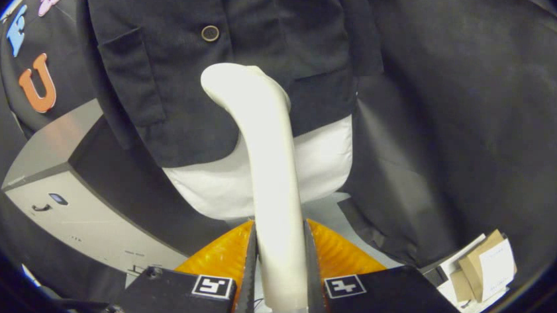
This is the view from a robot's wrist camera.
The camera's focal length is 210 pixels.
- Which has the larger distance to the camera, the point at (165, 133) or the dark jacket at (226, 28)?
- The point at (165, 133) is further away.
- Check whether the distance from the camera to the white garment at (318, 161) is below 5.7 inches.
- No.
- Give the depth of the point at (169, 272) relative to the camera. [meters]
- Its depth is about 0.070 meters.
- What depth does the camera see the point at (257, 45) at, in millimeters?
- 237 millimeters.
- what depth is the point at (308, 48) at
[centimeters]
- Somewhere near 24.8 centimeters.
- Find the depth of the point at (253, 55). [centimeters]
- I'd estimate 24.5 centimeters.
